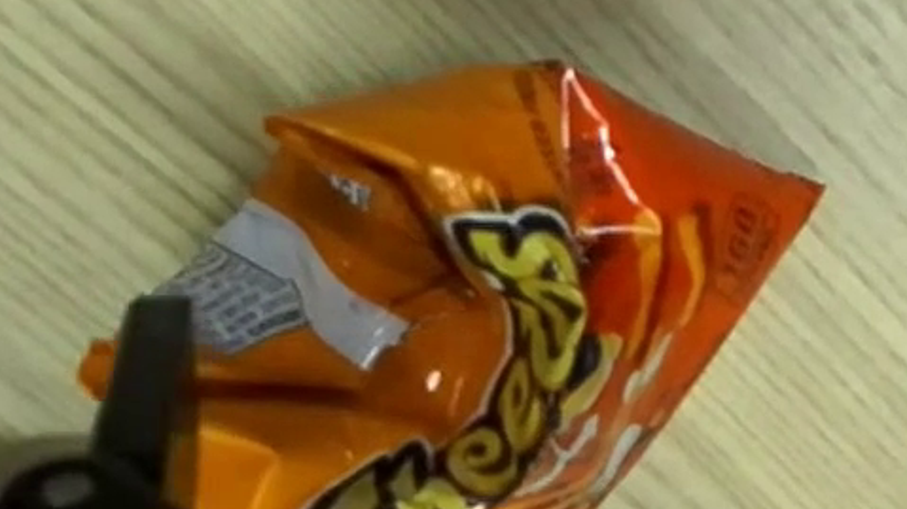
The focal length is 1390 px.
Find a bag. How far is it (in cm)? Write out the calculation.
Position in the image: (445, 316)
Opposite edges: (255, 179), (647, 447)
Apparent size = √((647 − 255)² + (447 − 179)²) = 475 px
True size ≈ 7.6 cm
Depth = focal length × true size ÷ apparent size = 1390 × 7.6 ÷ 475 = 22.2 cm
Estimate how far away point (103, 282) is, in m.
0.24
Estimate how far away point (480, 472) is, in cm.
20.2
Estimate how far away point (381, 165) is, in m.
0.20
